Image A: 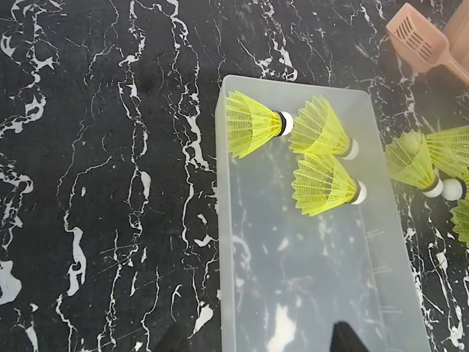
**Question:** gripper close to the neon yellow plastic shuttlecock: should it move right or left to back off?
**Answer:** left

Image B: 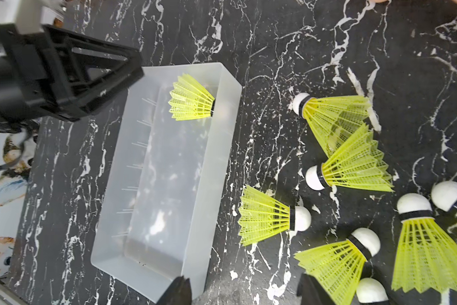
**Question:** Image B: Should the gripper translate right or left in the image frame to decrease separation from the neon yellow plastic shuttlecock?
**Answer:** right

